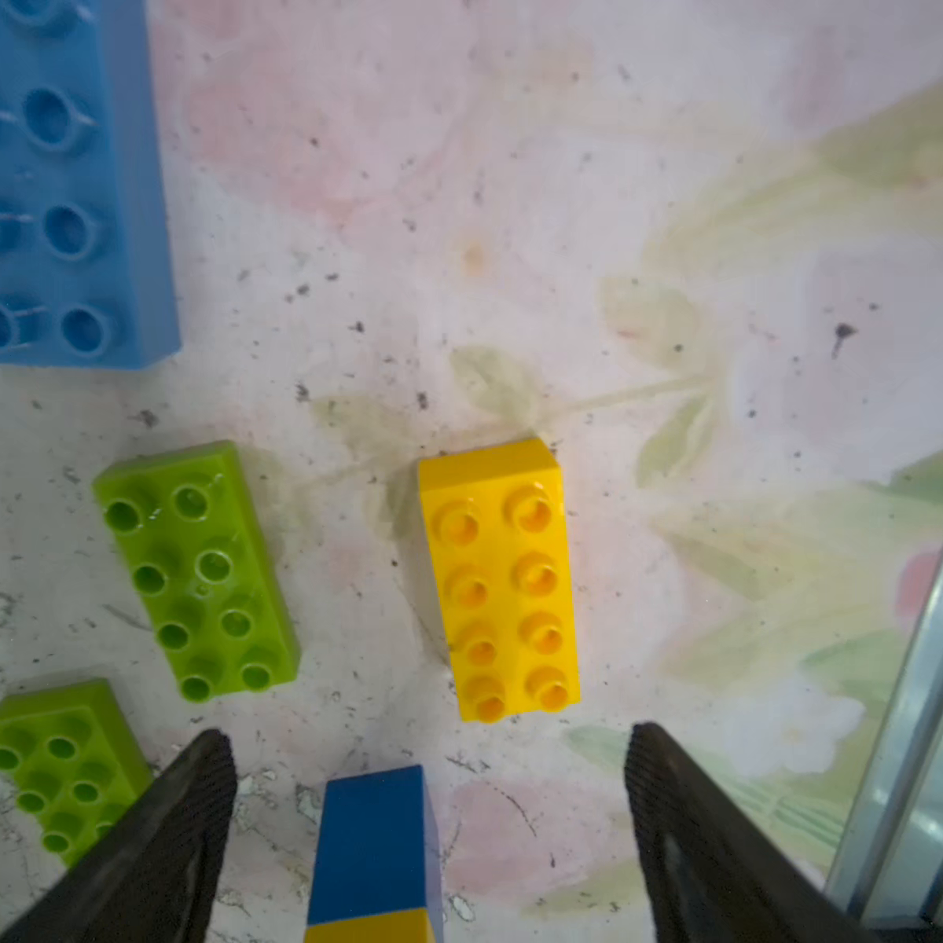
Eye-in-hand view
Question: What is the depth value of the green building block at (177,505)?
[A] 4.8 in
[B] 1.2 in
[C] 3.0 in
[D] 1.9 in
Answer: A

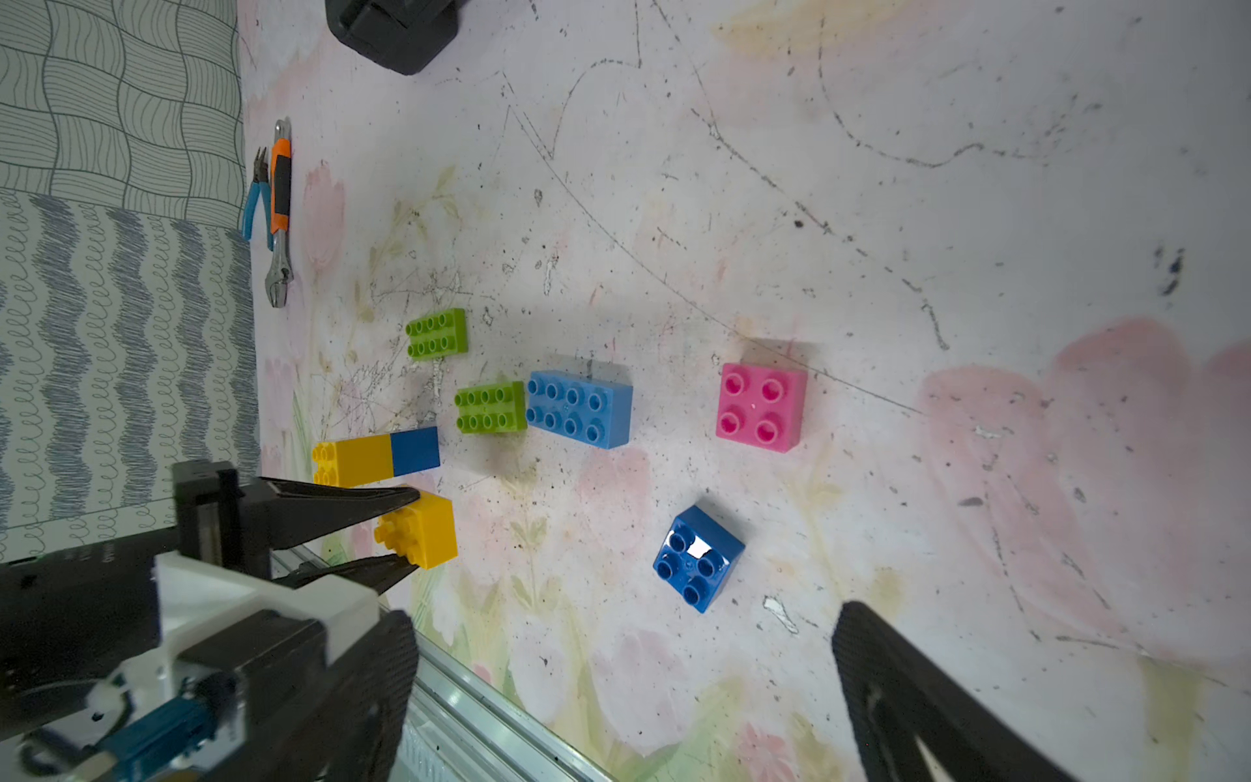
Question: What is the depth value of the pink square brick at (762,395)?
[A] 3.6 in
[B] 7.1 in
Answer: B

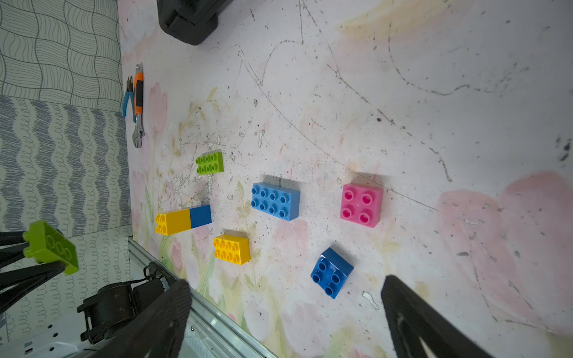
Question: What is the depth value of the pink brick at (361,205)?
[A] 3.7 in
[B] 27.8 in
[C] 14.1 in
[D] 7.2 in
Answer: D

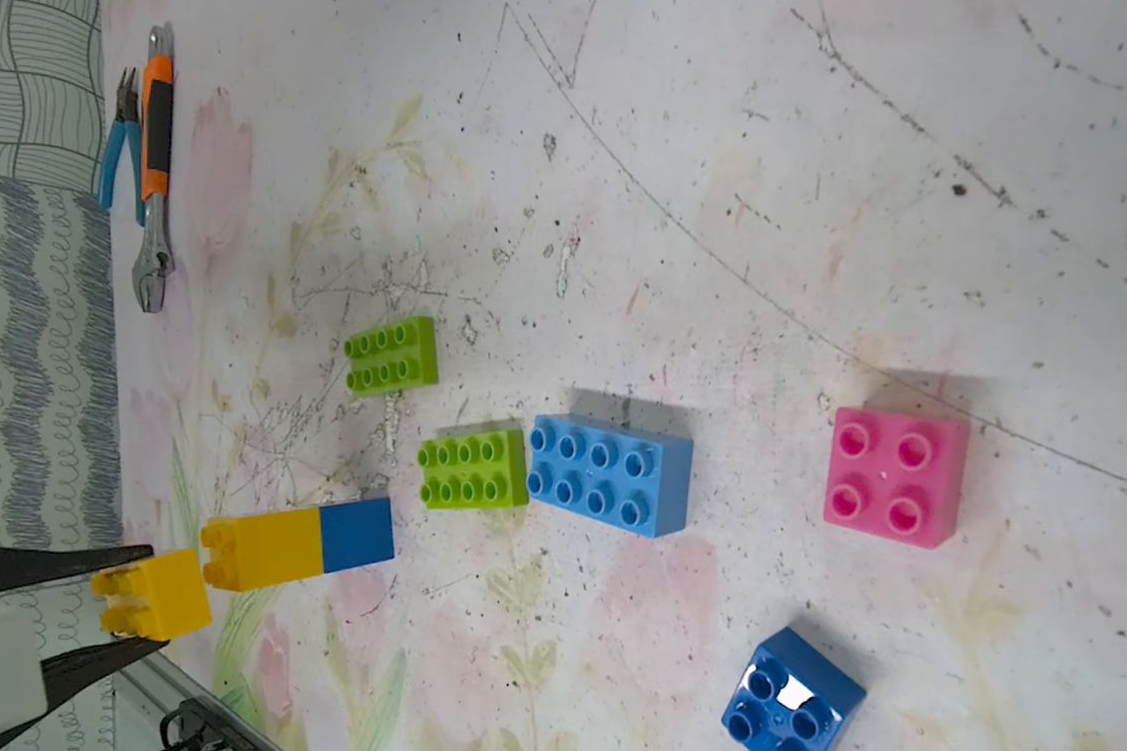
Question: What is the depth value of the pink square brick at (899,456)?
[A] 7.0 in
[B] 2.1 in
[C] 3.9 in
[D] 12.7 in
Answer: A

